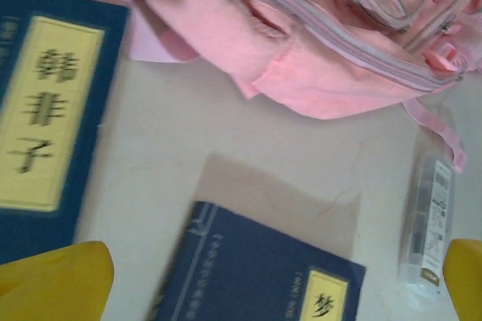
- To set a sponge in the same half of the image as the part of the bag at pixel (340, 24), should the robot put it in the left or right half?
A) left
B) right
- B
- Swinging the camera right or left: which one points it more at the bag at pixel (340, 24)?
A) right
B) left
- A
